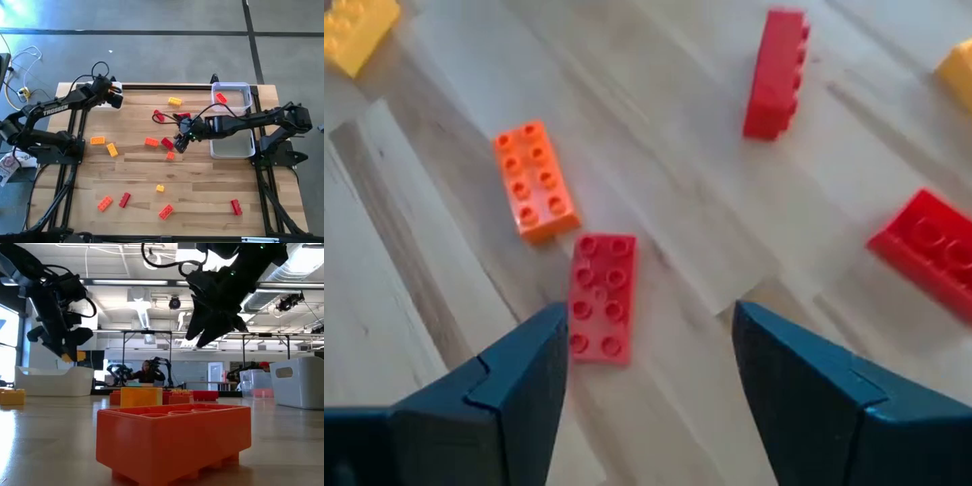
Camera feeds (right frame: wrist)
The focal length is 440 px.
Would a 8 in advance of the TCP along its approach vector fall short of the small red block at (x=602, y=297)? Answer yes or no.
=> No
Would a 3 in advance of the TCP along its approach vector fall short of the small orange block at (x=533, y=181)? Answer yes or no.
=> Yes
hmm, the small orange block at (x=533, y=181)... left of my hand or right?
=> left
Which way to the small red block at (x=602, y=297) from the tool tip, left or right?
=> left
